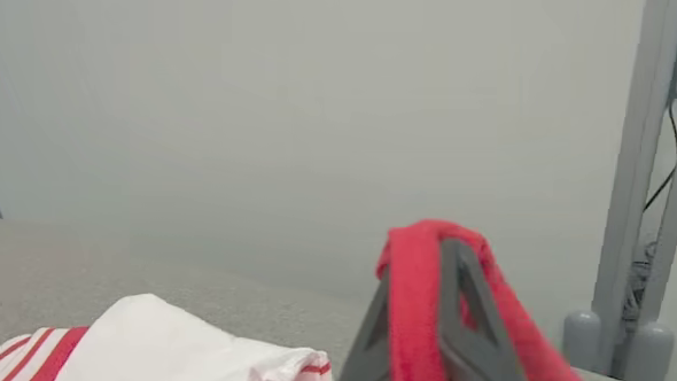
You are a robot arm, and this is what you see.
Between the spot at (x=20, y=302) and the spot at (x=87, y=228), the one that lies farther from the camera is the spot at (x=87, y=228).
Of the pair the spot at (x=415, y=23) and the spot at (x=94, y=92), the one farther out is the spot at (x=94, y=92).
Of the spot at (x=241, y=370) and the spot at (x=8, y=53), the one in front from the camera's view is the spot at (x=241, y=370).
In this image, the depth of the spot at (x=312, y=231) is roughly 70 centimeters.
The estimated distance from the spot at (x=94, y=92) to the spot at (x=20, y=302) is 43 centimeters.
